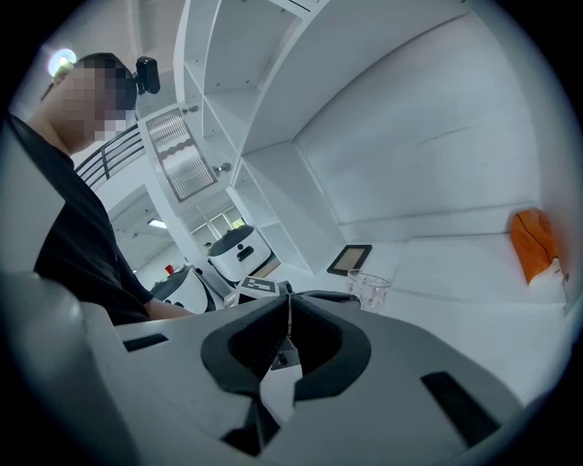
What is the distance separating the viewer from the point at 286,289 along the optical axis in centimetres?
21.7

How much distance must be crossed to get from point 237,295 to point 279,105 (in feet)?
1.264

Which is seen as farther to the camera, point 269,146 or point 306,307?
point 269,146

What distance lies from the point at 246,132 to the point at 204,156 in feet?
1.458

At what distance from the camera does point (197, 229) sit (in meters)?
5.004

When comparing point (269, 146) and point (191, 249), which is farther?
point (191, 249)

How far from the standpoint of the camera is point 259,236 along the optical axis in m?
1.298

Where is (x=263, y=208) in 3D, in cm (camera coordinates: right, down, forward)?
(-14.9, -11.4, 71.0)

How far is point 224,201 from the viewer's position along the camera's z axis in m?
5.440

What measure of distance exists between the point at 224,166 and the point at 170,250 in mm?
4824

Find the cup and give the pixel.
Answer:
[369,287]

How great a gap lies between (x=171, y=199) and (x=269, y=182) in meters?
0.485

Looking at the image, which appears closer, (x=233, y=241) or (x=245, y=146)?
(x=245, y=146)

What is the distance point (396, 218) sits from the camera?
0.383 metres

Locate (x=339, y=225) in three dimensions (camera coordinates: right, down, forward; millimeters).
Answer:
(209, -23, 589)

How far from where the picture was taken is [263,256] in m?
1.270

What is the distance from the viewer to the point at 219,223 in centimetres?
548.1

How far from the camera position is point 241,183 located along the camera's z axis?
2.105ft
